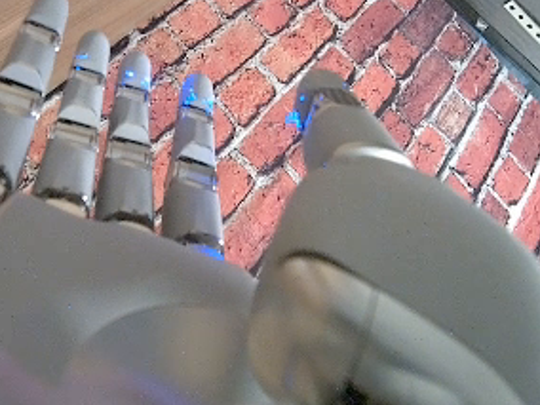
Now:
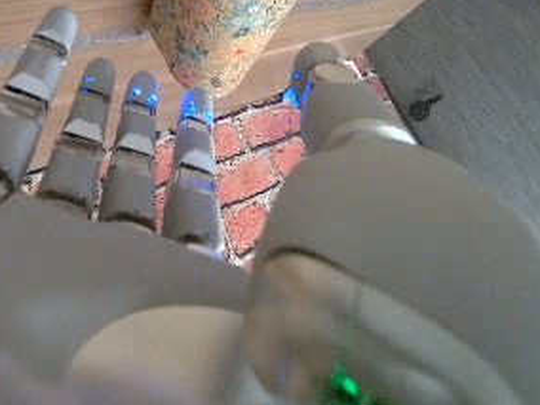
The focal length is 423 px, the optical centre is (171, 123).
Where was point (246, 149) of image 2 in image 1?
[223, 20]
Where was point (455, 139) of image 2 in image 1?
out of view
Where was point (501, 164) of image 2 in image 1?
out of view
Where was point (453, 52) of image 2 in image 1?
out of view
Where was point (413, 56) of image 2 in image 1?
out of view
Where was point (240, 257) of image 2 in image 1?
[245, 127]
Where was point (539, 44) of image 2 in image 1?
out of view
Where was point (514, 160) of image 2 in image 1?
out of view
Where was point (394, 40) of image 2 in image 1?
out of view
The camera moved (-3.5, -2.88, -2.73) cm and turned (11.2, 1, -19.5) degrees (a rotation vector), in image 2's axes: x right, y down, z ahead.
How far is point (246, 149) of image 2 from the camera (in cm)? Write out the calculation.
In image 1: (223, 20)
Lens distortion: small, but non-square pixels can throw off triangulation
Depth: about 74.6 cm
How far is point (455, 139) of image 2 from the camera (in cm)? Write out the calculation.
In image 1: out of view, so can't triangulate
Depth: about 182.5 cm
